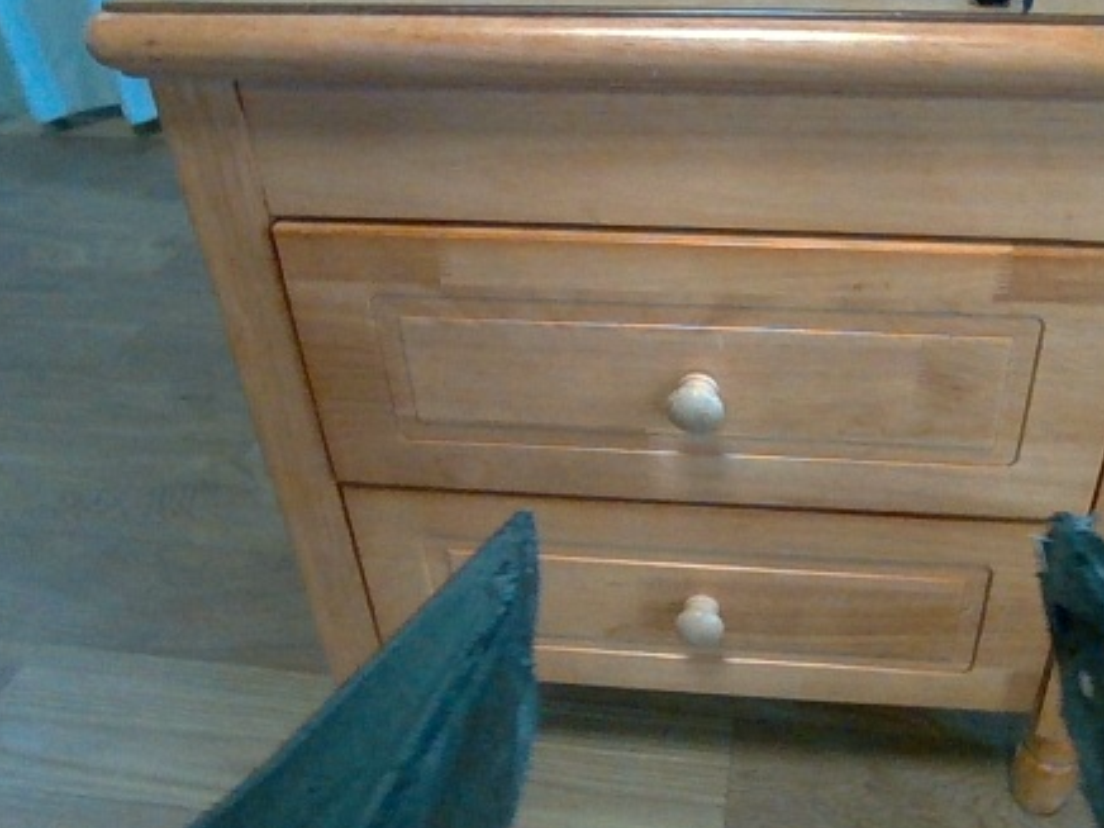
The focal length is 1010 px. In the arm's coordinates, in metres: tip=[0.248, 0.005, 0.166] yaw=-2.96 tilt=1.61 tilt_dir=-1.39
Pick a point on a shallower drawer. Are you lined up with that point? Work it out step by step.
Shallower drawer: at (695, 608)
Spot straight below the gripper: below the image
Offset right in the image: about -0.015 m
Offset up in the image: about 0.315 m
Image right, in the arm's axes = (cos(yaw), sin(yaw)) = (cos(-2.96), sin(-2.96)) = (-0.984, -0.181)
Image up, in the arm's axes = (-sin(yaw), cos(yaw)) = (0.181, -0.984)
Move = offset right * image right + offset up * image up = -0.015 * (-0.984, -0.181) + 0.315 * (0.181, -0.984) = (0.072, -0.307) m
New position = tip + move = (0.248, 0.005) + (0.072, -0.307) = (0.320, -0.302) m
Distance to move = sqrt(0.072^2 + (-0.307)^2) = 0.315 m
Lined up (within 0.02 m)? 0.315 >= 0.02, so no
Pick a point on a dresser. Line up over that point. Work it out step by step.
Dresser: at (730, 325)
Spot straight below the gripper: below the image
Offset right in the image: about 0.005 m
Offset up in the image: about 0.307 m
Image right, in the arm's axes = (cos(yaw), sin(yaw)) = (cos(-2.96), sin(-2.96)) = (-0.984, -0.181)
Image up, in the arm's axes = (-sin(yaw), cos(yaw)) = (0.181, -0.984)
Move = offset right * image right + offset up * image up = 0.005 * (-0.984, -0.181) + 0.307 * (0.181, -0.984) = (0.051, -0.303) m
New position = tip + move = (0.248, 0.005) + (0.051, -0.303) = (0.299, -0.298) m
Distance to move = sqrt(0.051^2 + (-0.303)^2) = 0.307 m
Lined up before the move (within 0.02 m)? 0.307 >= 0.02, so no
